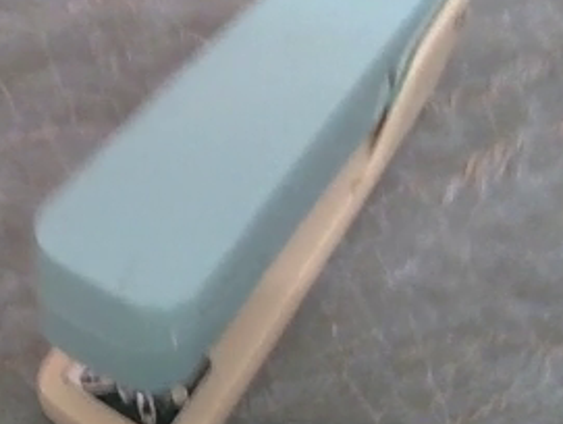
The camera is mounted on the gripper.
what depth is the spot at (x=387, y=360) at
roughly 20.0 cm

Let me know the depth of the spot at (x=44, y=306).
roughly 14.2 cm

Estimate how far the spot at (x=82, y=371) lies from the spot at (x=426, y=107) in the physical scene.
roughly 13.0 cm

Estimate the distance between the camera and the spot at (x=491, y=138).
roughly 24.3 cm

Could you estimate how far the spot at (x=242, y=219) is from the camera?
roughly 14.3 cm

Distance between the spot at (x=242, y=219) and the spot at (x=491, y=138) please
roughly 12.2 cm

